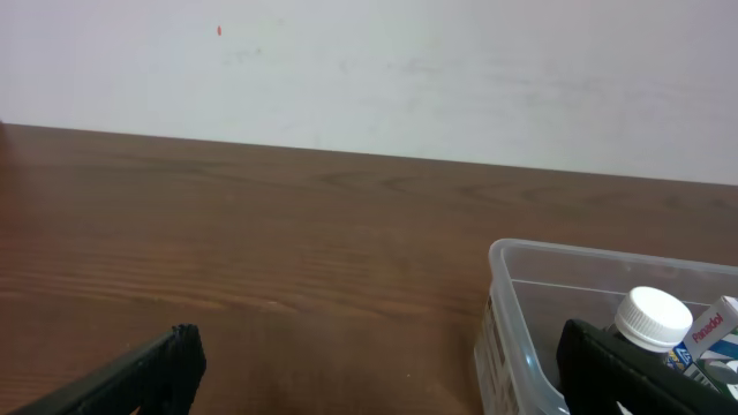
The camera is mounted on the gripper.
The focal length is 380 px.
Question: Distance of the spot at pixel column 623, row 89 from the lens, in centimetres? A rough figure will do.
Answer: 57

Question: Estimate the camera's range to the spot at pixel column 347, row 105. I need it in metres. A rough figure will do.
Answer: 0.57

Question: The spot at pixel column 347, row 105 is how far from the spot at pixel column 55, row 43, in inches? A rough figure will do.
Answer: 17

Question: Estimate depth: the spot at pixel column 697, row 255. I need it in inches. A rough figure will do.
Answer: 18

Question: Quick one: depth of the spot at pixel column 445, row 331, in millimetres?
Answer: 318

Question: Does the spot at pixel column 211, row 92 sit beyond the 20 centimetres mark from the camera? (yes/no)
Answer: yes

